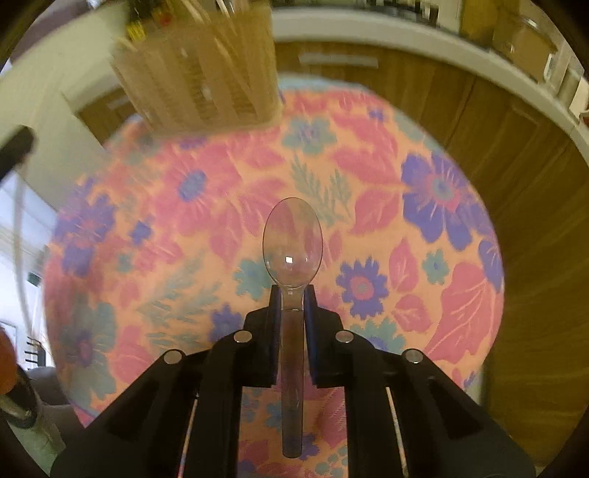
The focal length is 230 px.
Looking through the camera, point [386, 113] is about 24.6cm away.
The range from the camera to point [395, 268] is 16.5cm.
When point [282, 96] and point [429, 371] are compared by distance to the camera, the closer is point [429, 371].
